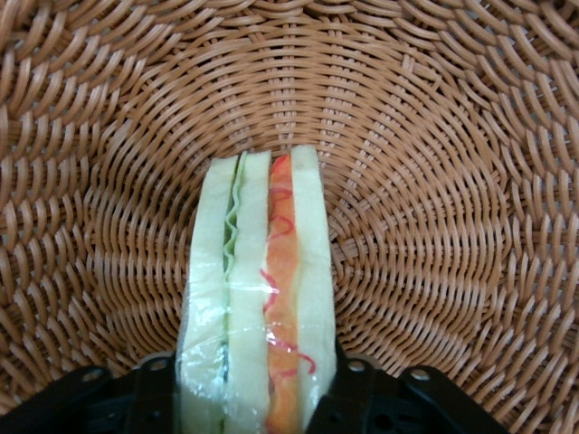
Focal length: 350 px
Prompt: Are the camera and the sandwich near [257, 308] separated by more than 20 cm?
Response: no

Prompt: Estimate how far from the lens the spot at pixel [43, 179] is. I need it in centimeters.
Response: ~15.1 cm

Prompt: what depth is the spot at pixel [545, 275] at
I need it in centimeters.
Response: ~16.9 cm

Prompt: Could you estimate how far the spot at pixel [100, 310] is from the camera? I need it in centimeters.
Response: ~18.2 cm

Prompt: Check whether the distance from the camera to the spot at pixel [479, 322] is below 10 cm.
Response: no

